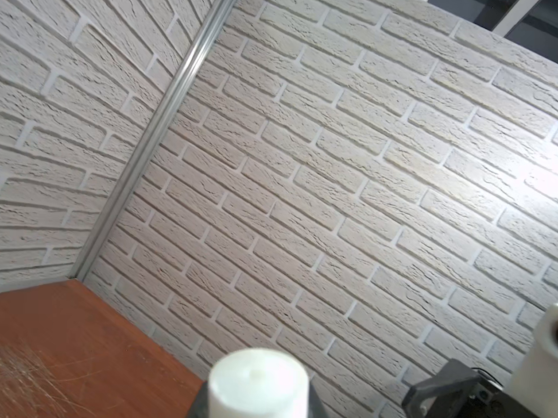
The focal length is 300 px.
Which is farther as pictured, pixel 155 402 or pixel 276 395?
pixel 155 402

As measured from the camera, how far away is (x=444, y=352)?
0.658 metres

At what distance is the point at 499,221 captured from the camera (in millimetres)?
661

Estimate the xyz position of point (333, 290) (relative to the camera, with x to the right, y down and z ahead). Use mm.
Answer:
(121, 176, 688)

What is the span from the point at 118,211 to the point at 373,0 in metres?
0.771

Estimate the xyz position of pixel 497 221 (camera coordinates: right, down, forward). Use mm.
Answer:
(453, 27, 662)

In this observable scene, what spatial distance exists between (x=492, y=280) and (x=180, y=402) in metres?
0.680

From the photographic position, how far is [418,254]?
67.3 cm

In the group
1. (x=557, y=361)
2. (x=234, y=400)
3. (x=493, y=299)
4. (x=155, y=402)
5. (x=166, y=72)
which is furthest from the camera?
(x=166, y=72)

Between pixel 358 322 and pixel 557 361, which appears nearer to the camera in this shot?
pixel 557 361

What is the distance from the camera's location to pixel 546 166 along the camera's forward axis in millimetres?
659

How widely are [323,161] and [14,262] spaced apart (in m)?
0.687

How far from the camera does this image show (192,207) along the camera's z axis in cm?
73.8

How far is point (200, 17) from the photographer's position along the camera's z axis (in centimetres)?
72.2

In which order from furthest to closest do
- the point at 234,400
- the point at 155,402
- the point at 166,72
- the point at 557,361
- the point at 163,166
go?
the point at 163,166, the point at 166,72, the point at 155,402, the point at 557,361, the point at 234,400

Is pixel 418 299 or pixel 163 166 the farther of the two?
pixel 163 166

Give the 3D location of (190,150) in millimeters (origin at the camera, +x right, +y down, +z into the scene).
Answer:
(-228, -136, 749)

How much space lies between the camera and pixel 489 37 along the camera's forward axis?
0.682m

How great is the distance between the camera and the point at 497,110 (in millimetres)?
672

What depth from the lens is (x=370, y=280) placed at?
681 mm

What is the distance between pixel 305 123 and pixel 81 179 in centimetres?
51.8

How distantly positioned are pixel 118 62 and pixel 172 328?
0.572 metres

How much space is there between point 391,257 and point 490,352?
0.268m
